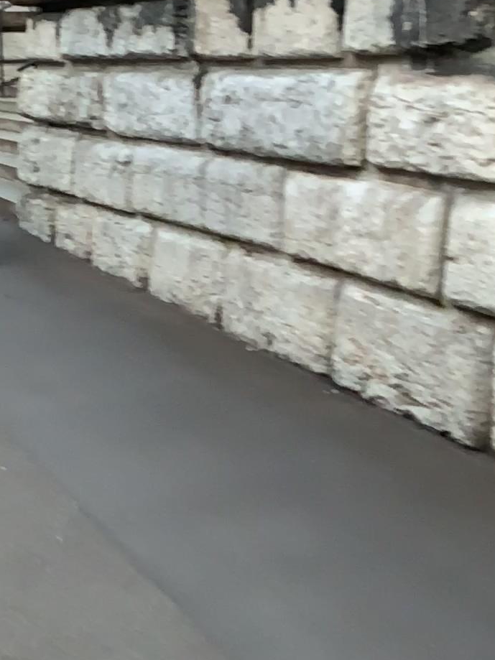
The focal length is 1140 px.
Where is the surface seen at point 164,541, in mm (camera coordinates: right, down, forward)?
(-237, 602, 3421)

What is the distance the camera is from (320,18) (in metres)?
4.70

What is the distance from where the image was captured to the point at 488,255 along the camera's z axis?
3.84 m

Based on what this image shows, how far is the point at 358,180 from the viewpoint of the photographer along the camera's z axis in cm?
451

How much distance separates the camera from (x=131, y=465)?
3957 mm

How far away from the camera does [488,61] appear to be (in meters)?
3.79

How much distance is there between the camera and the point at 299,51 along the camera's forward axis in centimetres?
483

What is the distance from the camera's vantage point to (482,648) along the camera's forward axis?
2.79m

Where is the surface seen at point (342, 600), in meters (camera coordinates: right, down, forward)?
(0.25, 0.69, 3.06)

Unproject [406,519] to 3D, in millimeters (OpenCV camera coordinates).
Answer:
(483, 568, 3530)

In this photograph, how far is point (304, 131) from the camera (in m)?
4.82

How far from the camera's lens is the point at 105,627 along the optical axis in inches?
117

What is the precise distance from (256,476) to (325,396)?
3.03 feet
